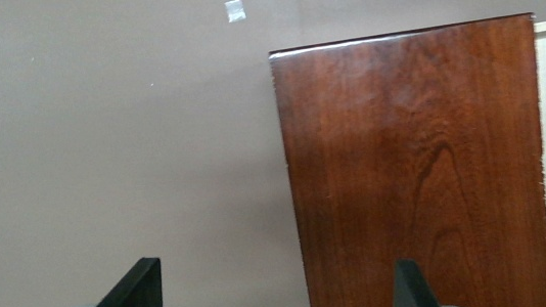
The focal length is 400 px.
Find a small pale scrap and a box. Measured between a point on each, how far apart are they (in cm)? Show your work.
Small pale scrap: at (237, 10), depth ≈ 57.6 cm
Box: at (413, 176), depth ≈ 39.4 cm
Difference across the image ≈ 29.7 cm
Depth difference = 57.6 − 39.4 = 18.2 cm
Total distance = √(difference across the image² + depth difference²) = √(29.7² + 18.2²) = 34.8 cm
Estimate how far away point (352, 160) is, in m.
0.392
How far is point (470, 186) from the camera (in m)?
0.396
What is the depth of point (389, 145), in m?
0.390
